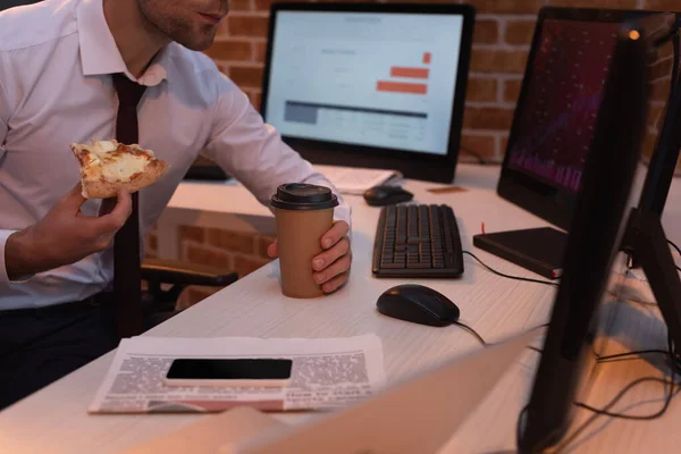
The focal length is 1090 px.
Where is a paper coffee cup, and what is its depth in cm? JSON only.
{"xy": [301, 234], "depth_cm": 145.5}
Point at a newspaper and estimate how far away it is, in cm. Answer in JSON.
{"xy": [304, 389], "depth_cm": 118.0}
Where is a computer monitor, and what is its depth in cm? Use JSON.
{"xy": [594, 240], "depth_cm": 95.3}
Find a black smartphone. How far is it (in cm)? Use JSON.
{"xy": [229, 372], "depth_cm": 120.8}
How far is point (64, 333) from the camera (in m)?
1.692
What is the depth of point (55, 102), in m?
1.667
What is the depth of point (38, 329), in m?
1.675
